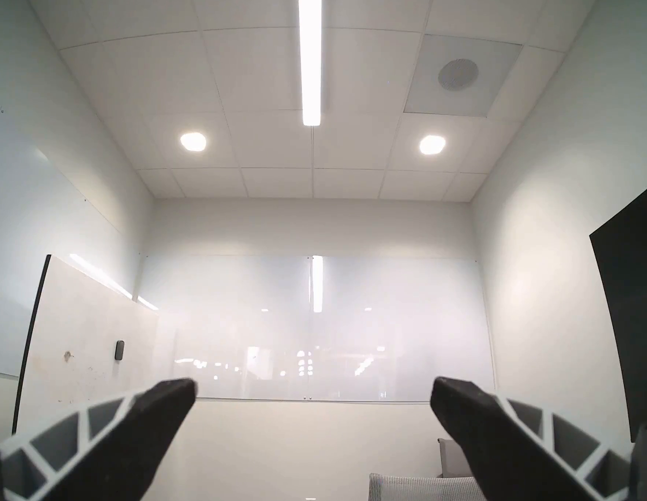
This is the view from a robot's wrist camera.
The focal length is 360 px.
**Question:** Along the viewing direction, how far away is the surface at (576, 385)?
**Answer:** Estimated at 1.789 metres.

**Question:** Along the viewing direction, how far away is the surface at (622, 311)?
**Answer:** Estimated at 1.361 metres.

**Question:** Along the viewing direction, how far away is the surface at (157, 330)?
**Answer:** Estimated at 2.876 metres.

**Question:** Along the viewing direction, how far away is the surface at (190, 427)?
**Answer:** Estimated at 2.541 metres.

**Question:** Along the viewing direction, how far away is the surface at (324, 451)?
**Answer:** Estimated at 2.492 metres.

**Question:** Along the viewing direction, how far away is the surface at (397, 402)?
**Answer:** Estimated at 2.654 metres.

